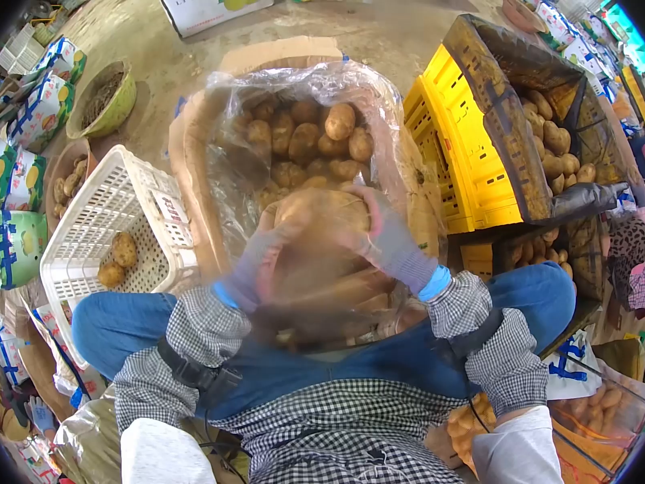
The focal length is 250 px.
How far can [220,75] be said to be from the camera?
413 mm

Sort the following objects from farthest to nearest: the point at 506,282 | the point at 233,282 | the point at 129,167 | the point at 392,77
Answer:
the point at 392,77 → the point at 129,167 → the point at 506,282 → the point at 233,282

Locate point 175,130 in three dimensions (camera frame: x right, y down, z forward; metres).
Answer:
(-0.350, -0.264, 0.470)

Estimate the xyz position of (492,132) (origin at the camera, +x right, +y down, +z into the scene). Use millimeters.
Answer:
(302, -195, 330)

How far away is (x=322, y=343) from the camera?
26.29 inches

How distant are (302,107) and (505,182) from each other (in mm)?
502

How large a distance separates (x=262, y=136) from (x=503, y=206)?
53.5 centimetres

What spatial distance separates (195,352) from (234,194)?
0.35m

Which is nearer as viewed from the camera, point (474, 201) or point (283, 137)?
point (474, 201)

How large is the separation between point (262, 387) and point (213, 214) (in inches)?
12.89

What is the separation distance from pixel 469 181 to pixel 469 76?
0.23 metres

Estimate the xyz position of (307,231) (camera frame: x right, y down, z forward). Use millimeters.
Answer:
(-18, -12, 296)

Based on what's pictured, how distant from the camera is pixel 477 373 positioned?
0.24m

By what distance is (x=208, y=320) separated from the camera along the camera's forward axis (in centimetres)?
25.1

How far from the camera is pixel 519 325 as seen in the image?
0.738ft

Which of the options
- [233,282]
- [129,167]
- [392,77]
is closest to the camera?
[233,282]

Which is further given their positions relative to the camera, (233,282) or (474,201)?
(474,201)

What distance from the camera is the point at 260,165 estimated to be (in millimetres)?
556

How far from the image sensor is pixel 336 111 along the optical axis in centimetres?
50.5

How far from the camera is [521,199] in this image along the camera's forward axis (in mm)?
303

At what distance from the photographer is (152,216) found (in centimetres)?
38.6

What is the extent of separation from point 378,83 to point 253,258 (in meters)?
0.40
